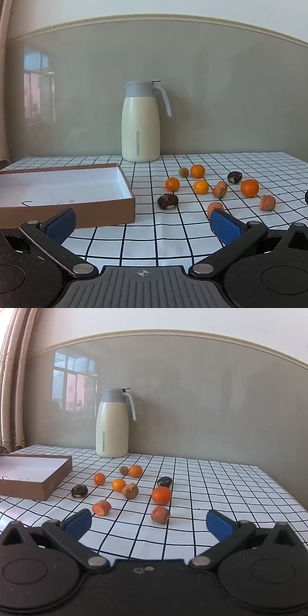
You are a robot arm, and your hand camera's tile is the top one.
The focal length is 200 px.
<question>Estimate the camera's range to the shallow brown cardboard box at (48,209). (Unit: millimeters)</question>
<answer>278 mm.</answer>
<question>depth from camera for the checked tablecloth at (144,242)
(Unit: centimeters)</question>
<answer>27.7 cm.</answer>
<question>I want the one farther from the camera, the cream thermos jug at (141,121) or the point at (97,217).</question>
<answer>The cream thermos jug at (141,121).</answer>
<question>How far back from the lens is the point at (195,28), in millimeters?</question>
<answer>711 mm.</answer>
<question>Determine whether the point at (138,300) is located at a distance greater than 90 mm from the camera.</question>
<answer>No.</answer>
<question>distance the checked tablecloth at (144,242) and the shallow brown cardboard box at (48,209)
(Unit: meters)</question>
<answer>0.156 m.</answer>
